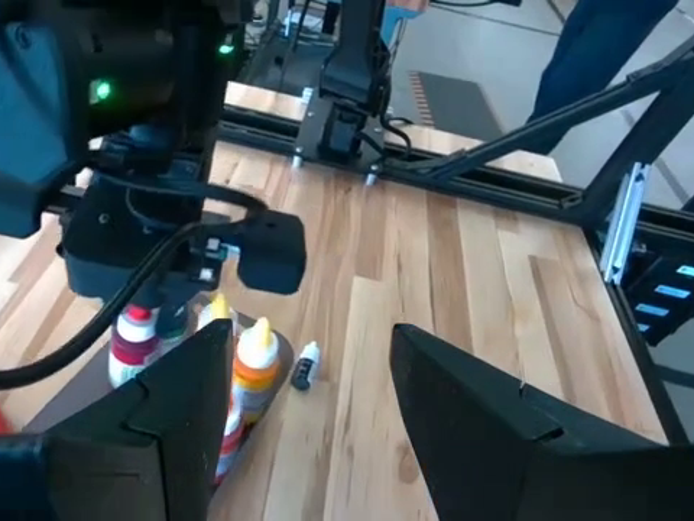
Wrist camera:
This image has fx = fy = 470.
Query: how much further forward from the jaw tips to the orange-capped food coloring bottle at (x=255, y=375)
A rough figure will do.
Result: around 19 cm
Query: In the end effector frame, what up/down move lines me up with the orange-capped food coloring bottle at (x=255, y=375)? A rough figure will do.
Result: 13 cm down
Query: need to line the fingers up with the orange-capped food coloring bottle at (x=255, y=375), which way, left or right?
Result: left
